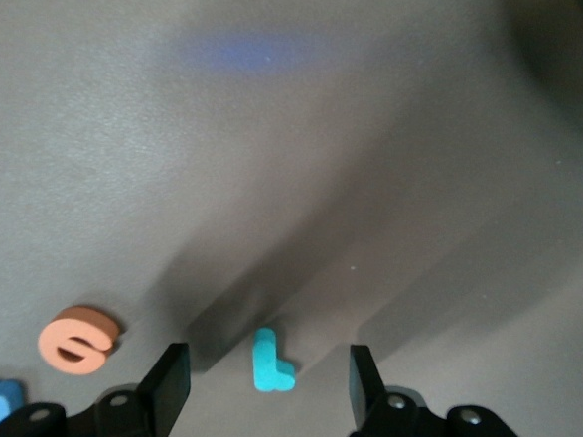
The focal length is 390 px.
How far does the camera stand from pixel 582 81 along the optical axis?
0.125 metres

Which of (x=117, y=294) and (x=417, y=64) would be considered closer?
(x=417, y=64)

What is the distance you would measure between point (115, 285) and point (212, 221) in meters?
0.046

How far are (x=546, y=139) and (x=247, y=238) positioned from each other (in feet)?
0.365

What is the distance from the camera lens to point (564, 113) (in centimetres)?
12.9

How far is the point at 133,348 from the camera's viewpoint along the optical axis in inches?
6.11

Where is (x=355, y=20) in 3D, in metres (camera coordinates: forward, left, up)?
(0.118, -0.020, 0.061)

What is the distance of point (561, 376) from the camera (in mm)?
167

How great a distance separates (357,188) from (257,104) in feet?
0.146

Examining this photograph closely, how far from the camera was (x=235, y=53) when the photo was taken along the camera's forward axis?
12.1 centimetres

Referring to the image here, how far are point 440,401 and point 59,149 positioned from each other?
0.184 meters

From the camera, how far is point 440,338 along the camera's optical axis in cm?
15.9

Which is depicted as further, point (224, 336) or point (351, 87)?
point (224, 336)

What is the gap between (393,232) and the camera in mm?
142

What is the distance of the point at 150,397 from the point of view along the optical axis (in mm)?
117

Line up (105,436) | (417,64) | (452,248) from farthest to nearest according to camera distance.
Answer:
1. (452,248)
2. (417,64)
3. (105,436)

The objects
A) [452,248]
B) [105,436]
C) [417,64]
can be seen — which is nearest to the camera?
[105,436]

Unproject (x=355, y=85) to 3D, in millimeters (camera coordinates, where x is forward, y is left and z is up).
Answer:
(125, -21, 43)

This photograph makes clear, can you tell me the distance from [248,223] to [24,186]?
78 millimetres

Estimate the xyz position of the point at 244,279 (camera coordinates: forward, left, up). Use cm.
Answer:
(14.7, 1.8, -2.3)

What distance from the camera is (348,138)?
13.0 centimetres

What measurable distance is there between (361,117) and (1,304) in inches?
5.95

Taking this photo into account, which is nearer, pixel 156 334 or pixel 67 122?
pixel 67 122
